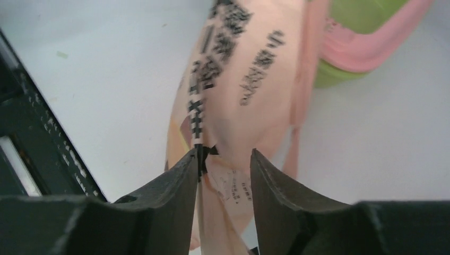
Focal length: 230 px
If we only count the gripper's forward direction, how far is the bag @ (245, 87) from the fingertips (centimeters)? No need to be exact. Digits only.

6

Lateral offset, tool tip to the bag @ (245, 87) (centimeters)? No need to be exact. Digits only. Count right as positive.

2

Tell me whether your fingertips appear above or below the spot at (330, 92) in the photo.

below

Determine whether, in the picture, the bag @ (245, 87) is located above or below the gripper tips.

above

